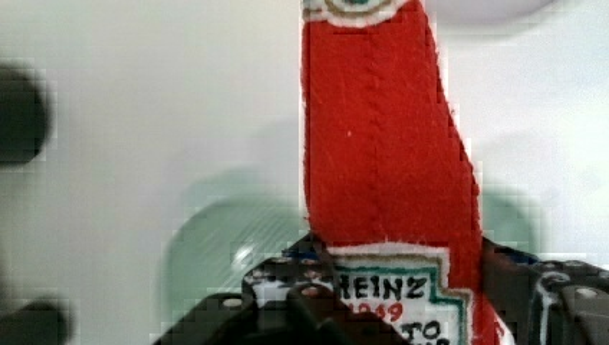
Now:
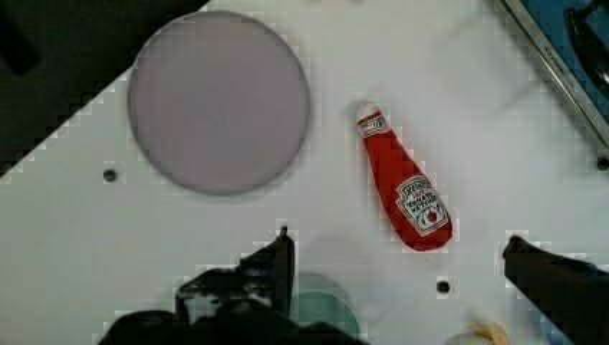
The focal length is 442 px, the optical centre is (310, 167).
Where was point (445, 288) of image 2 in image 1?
out of view
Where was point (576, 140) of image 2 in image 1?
out of view
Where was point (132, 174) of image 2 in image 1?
out of view
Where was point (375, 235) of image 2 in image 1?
out of view
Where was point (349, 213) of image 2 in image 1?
out of view
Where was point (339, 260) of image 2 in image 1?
out of view
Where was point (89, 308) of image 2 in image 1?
out of view
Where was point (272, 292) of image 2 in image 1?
on the gripper
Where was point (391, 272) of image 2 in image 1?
out of view
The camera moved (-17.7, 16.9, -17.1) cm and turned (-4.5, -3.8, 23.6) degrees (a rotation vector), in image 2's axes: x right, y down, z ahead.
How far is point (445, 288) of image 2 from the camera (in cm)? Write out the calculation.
Match in image 1: out of view, so can't triangulate
Estimated depth ~ 59.6 cm
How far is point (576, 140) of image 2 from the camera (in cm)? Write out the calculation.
Match in image 1: out of view, so can't triangulate
Estimated depth ~ 59.5 cm
